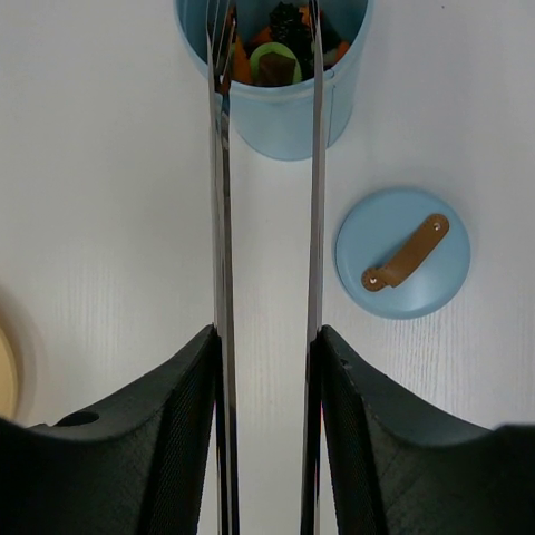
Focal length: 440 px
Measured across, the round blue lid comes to 10.6 centimetres.
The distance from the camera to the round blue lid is 33.6 centimetres.
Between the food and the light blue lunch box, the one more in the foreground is the light blue lunch box.
